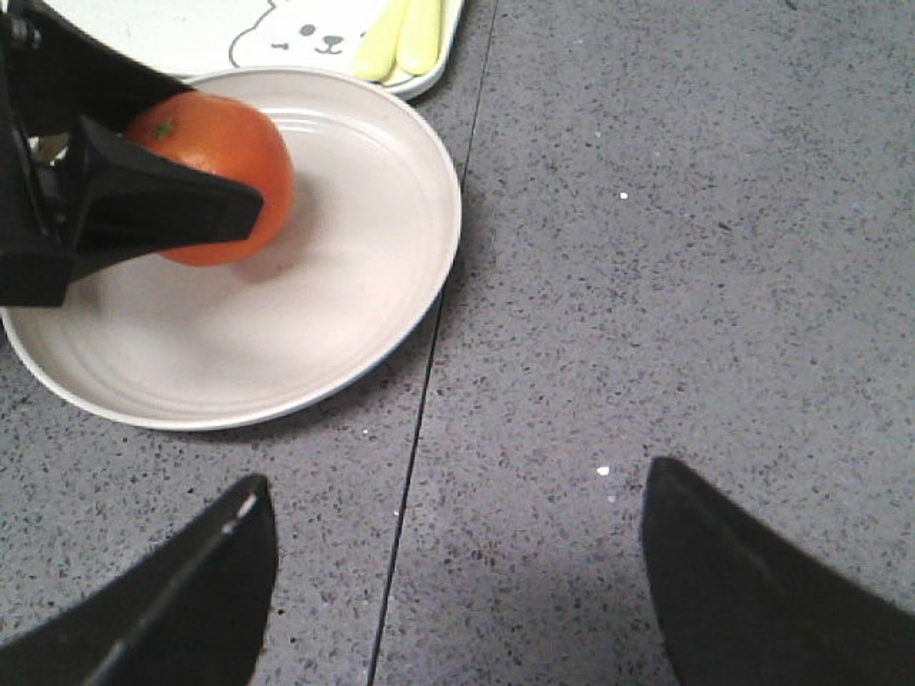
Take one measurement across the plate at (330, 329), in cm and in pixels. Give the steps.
Physical size ≈ 18.9 cm
Edge pixels: (118, 420), (398, 102)
Size in pixels = √((398 − 118)² + (420 − 102)²) = 424 px
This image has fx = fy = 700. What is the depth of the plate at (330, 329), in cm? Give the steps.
Depth = focal length × physical size / size in pixels = 700 × 18.9 / 424 = 31.2 cm
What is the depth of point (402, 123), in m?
0.338
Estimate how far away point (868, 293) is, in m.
0.292
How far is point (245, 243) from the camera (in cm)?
28.5
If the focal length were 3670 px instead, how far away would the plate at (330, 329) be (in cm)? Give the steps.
Depth = focal length × physical size / size in pixels = 3670 × 18.9 / 424 = 163.6 cm
